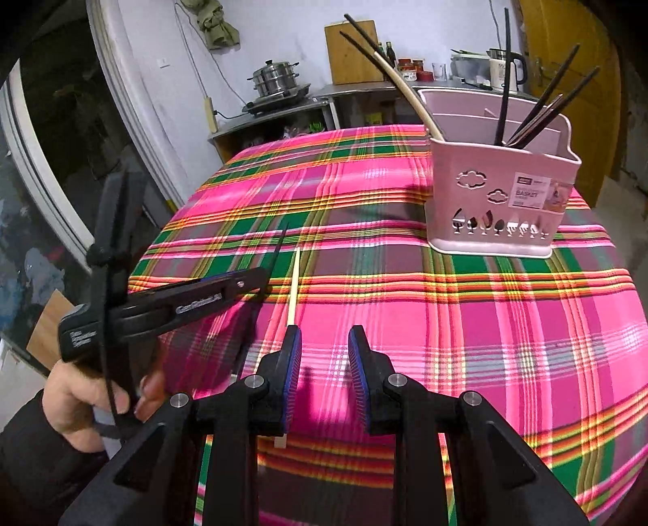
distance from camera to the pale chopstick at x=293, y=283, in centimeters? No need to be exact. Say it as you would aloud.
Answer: twenty-four centimetres
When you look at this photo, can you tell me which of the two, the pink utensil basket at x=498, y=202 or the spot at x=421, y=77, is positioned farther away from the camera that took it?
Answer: the spot at x=421, y=77
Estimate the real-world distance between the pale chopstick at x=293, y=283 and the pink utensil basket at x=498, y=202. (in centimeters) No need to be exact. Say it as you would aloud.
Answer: twenty centimetres
